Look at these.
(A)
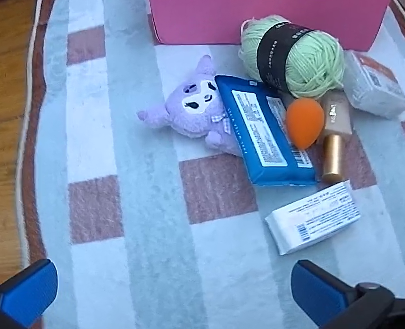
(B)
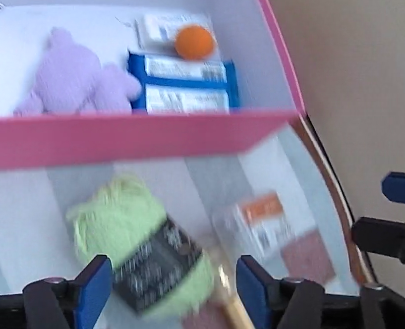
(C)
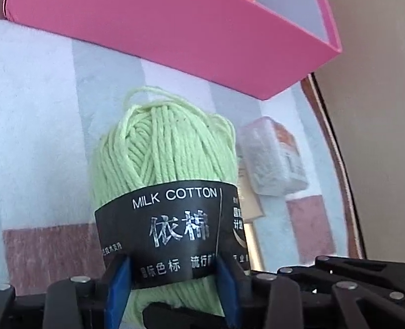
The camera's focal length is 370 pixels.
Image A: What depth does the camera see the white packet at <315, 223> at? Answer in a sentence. I'd say 12.2 in.
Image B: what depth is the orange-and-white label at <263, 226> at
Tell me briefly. 12.6 in from the camera.
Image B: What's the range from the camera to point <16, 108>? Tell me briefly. 12.0 in from the camera.
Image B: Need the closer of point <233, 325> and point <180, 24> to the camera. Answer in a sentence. It looks like point <233, 325> is nearer.
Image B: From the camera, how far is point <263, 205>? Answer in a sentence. It's roughly 13.3 in from the lens.
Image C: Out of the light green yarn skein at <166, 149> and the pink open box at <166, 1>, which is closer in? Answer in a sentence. It's the light green yarn skein.
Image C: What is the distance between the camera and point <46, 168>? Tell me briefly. 9.3 in.
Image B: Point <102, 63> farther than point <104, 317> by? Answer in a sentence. My estimate is 2.9 in.
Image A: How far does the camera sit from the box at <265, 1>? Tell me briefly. Somewhere near 14.5 in.
